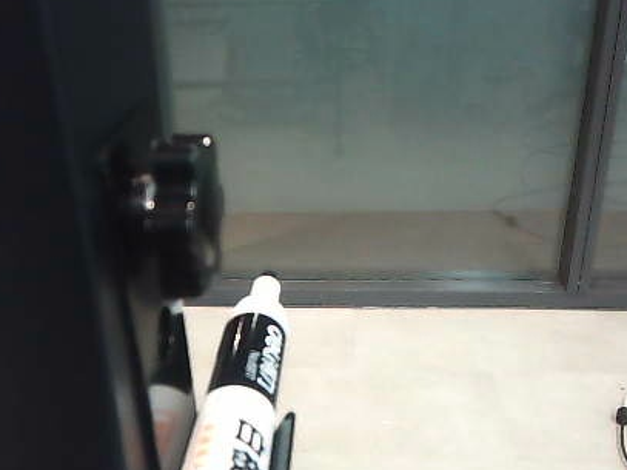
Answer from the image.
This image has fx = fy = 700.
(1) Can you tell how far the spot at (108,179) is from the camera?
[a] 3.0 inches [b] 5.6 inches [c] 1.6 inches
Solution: [a] 3.0 inches
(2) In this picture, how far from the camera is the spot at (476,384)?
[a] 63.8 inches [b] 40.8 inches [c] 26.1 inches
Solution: [a] 63.8 inches
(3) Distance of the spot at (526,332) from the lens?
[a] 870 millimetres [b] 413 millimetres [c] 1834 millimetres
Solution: [c] 1834 millimetres
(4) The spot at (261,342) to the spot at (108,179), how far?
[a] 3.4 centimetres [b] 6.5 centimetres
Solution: [b] 6.5 centimetres
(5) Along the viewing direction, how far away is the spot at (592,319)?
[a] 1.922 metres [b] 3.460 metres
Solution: [a] 1.922 metres
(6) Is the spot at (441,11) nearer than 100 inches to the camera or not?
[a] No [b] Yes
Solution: [b] Yes
